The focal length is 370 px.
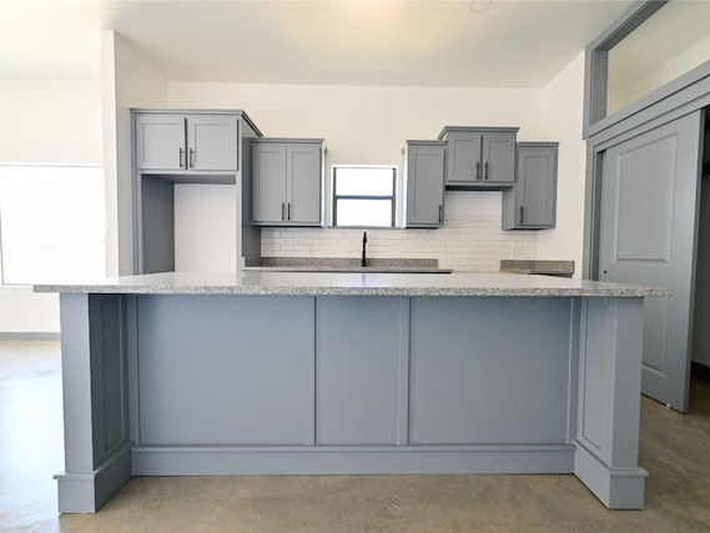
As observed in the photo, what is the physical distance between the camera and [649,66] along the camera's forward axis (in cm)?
381

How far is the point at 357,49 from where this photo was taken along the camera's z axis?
3.60 m

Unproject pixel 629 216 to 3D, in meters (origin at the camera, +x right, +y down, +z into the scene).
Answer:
(2.30, -0.42, 3.05)

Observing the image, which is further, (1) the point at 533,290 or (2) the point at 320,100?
(2) the point at 320,100

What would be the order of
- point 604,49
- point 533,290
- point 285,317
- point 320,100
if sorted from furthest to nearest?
1. point 320,100
2. point 604,49
3. point 285,317
4. point 533,290

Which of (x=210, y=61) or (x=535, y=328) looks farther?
(x=210, y=61)

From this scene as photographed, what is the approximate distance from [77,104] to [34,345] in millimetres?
2894

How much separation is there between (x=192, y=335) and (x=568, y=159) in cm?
396

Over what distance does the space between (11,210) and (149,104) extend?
2.35 meters

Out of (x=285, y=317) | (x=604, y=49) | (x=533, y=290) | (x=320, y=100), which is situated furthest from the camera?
(x=320, y=100)

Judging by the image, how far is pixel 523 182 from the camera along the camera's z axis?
4040mm

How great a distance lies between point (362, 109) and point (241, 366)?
3555mm

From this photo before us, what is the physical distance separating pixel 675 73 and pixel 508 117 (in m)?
1.55

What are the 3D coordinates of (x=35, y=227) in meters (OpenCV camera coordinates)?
(-3.94, -0.48, 4.58)

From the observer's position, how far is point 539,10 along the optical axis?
2.99m

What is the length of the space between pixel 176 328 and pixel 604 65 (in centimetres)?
425

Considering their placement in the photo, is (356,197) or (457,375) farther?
(356,197)

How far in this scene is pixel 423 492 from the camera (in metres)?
1.71

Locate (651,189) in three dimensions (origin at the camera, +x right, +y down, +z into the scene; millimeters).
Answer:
(2315, -603, 2835)

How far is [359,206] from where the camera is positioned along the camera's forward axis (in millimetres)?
4464

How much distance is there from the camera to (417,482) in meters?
1.78

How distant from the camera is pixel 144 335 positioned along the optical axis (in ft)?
5.91

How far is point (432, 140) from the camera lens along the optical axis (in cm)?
411
